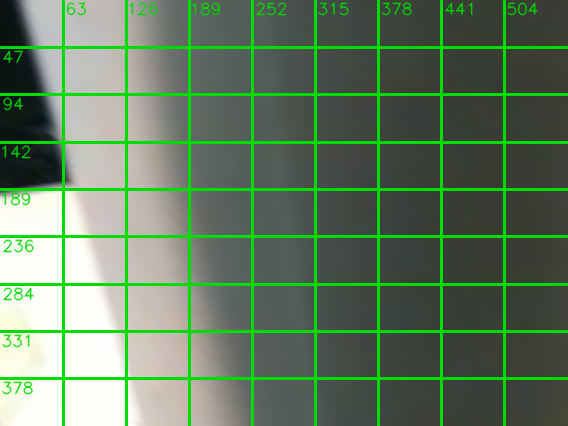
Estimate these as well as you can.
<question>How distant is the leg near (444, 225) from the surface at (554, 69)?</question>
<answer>1.2 centimeters</answer>
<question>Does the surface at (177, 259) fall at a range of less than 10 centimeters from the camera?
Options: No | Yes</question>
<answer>Yes</answer>
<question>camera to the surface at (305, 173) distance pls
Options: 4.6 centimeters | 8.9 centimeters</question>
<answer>4.6 centimeters</answer>
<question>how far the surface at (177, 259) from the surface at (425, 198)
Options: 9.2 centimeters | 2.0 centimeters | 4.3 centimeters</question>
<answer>2.0 centimeters</answer>
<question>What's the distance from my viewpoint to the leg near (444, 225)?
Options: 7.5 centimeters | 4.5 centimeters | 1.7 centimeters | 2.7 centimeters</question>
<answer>4.5 centimeters</answer>
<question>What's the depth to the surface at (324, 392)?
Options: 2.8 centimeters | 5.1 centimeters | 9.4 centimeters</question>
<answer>5.1 centimeters</answer>
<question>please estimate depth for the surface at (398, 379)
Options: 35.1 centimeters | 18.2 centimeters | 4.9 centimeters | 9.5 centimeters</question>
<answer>4.9 centimeters</answer>
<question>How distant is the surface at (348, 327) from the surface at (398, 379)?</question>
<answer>0.5 centimeters</answer>
